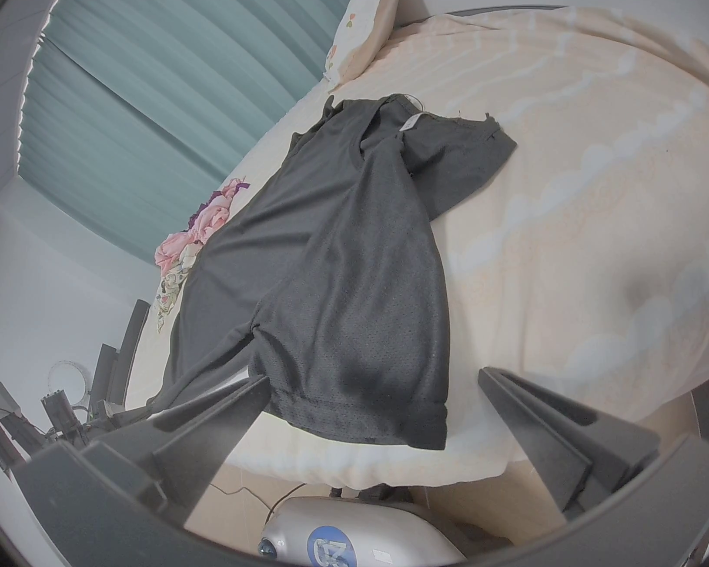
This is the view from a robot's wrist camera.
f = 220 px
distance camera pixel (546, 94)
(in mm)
The camera is 100 mm from pixel (546, 94).
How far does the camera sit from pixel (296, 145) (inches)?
Pixel (296, 145) sits about 13.9 in away.
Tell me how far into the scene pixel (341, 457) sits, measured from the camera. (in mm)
Roughly 109 mm.
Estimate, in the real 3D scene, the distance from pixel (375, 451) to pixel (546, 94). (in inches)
10.4 in or so.
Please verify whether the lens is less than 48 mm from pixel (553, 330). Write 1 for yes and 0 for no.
0
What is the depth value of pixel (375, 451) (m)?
Roughly 0.098 m from the viewpoint.
